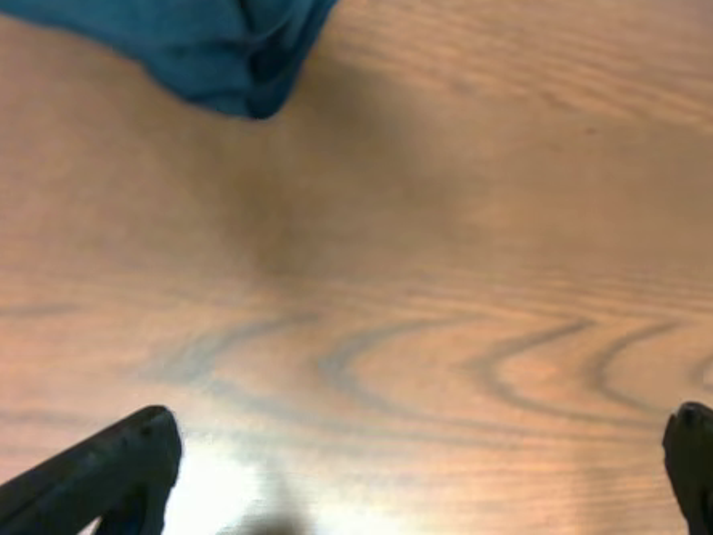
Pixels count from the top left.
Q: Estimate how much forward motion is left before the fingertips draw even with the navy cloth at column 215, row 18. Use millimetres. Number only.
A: 250
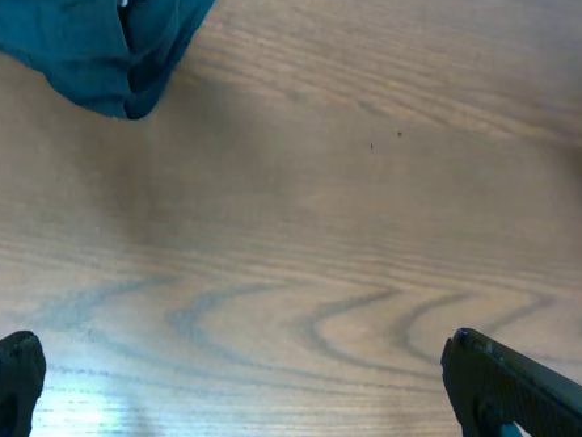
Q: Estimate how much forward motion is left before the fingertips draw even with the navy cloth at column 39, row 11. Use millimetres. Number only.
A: 264
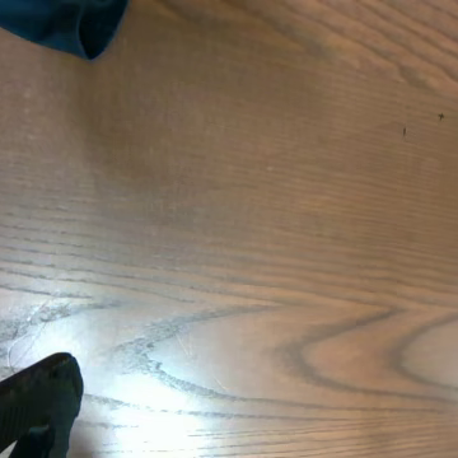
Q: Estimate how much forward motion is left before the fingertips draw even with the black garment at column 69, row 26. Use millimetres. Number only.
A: 172
